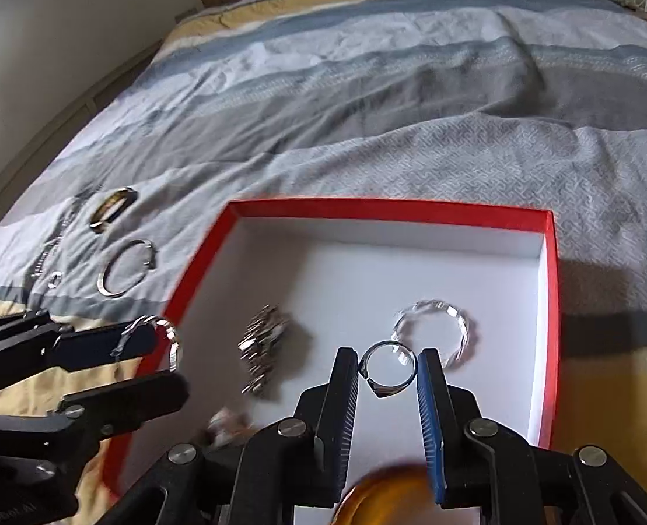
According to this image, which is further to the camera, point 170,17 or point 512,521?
point 170,17

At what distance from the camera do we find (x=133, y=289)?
284mm

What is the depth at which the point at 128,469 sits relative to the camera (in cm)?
16.4

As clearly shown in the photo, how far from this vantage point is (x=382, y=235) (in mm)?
214

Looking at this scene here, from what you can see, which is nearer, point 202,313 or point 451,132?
point 202,313

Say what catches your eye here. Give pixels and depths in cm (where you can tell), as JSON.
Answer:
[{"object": "small ring", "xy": [389, 367]}, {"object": "red box", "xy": [549, 277], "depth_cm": 13.8}]

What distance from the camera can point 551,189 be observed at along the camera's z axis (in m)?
0.198

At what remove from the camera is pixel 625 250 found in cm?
15.4

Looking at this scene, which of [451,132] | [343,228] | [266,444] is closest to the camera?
[266,444]

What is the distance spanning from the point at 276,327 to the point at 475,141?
20.1cm

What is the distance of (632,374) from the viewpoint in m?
0.116

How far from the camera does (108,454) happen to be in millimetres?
157

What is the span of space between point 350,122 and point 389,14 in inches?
21.98

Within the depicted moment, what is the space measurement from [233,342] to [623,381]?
8.61 inches

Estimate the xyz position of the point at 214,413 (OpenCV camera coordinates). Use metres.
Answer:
(-0.066, 0.086, 0.191)

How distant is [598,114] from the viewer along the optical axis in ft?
0.777

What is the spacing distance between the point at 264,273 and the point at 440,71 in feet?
1.021

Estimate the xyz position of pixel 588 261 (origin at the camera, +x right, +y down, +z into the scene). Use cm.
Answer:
(14.7, -0.1, 16.2)
